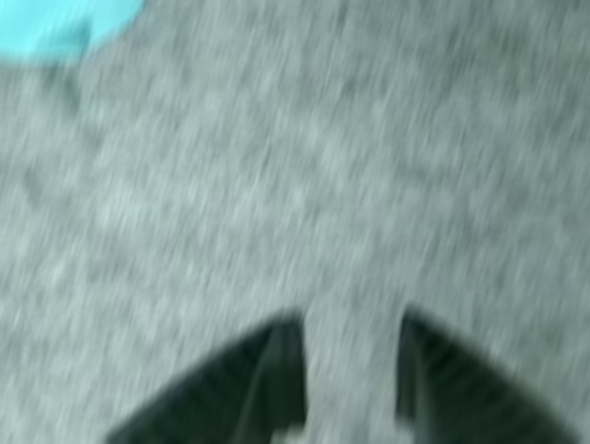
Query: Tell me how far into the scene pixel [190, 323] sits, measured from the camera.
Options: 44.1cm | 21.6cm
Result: 21.6cm
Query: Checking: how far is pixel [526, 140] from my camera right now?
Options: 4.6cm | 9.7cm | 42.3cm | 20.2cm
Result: 20.2cm
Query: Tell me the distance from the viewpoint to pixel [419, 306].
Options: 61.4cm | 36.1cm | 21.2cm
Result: 21.2cm
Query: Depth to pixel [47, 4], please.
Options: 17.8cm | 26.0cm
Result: 17.8cm
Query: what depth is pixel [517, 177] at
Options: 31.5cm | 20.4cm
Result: 20.4cm
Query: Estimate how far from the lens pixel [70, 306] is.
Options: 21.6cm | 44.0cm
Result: 21.6cm
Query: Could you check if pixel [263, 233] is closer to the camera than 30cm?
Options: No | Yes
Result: Yes
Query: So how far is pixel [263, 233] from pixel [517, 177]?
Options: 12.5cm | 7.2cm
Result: 7.2cm
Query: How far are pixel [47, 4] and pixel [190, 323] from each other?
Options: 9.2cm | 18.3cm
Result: 9.2cm
